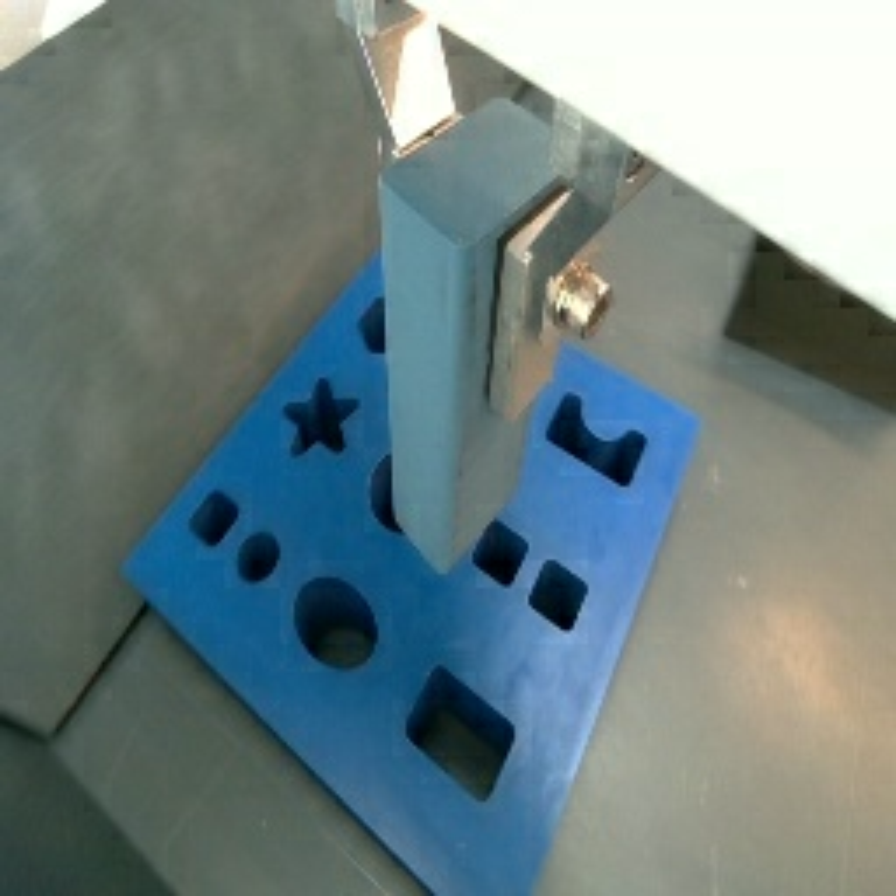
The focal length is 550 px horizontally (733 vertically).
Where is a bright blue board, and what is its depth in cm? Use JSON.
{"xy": [495, 670], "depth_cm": 25.2}
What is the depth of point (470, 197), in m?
0.117
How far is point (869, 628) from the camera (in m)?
0.305
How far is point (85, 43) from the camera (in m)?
0.322
